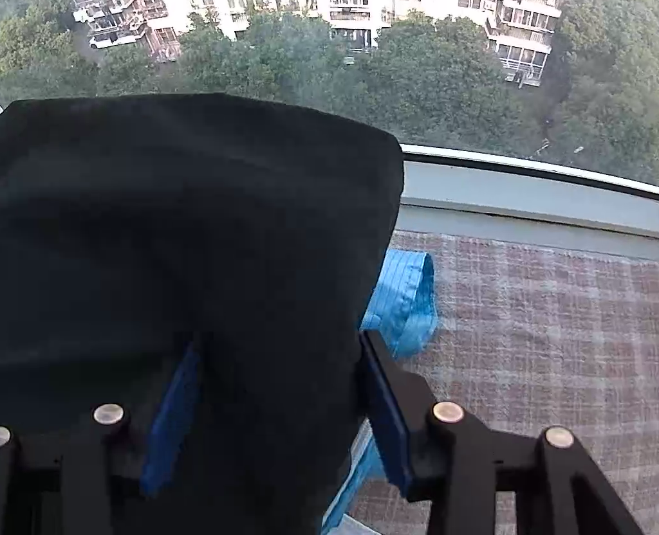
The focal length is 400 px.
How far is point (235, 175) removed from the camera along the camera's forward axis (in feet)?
0.402

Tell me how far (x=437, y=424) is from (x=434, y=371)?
0.645 feet

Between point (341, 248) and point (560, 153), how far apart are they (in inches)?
11.16

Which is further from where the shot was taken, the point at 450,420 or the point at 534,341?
the point at 534,341

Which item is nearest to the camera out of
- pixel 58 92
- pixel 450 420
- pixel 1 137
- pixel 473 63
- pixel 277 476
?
pixel 450 420

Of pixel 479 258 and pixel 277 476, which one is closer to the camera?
pixel 277 476

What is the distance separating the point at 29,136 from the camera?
4.92 inches

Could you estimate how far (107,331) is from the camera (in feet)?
0.339

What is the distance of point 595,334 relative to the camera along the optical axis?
26.5cm

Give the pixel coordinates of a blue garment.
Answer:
[405, 296]

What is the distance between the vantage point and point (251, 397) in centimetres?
10.4

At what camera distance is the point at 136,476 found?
6.0 centimetres

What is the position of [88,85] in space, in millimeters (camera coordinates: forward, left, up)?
(291, 221, 168)

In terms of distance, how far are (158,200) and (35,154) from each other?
0.218 ft

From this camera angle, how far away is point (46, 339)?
10.0 centimetres

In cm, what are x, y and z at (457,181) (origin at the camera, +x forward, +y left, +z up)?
(32.2, -11.1, 7.1)

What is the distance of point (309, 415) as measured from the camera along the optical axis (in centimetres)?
10.6

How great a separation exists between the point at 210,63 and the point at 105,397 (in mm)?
261
